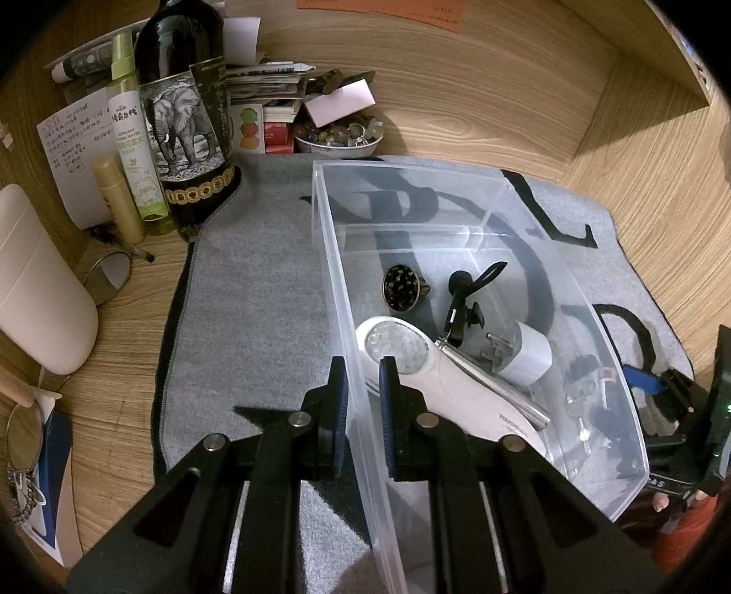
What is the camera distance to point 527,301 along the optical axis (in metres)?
0.196

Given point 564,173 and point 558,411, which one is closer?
point 558,411

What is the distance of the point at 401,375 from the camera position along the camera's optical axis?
13.6 cm

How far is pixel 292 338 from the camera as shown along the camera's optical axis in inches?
7.15

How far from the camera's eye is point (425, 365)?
141 millimetres

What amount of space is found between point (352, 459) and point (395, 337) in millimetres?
74

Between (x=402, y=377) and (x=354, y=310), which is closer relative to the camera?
(x=402, y=377)

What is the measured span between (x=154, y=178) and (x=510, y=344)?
1.034ft

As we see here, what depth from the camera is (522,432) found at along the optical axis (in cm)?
13.8

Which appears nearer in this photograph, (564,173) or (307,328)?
(307,328)

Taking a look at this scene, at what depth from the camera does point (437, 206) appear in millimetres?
218

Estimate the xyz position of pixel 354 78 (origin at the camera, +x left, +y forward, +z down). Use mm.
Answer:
(12, 243, -240)

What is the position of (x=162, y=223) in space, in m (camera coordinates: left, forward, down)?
(0.205, 0.222, -0.073)

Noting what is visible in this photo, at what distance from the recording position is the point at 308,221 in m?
0.246

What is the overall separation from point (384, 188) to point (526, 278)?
0.424 ft

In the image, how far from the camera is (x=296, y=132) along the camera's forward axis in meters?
0.267

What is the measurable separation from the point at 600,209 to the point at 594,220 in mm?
38

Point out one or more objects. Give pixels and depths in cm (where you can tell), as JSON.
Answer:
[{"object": "grey mat", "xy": [256, 293], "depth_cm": 19.7}, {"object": "metal tube", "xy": [498, 389], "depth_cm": 15.3}, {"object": "white shaver", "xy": [439, 379], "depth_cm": 13.9}, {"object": "clear bin", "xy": [525, 262]}, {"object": "plug", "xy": [526, 357], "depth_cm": 15.5}, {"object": "ring", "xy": [401, 288]}]
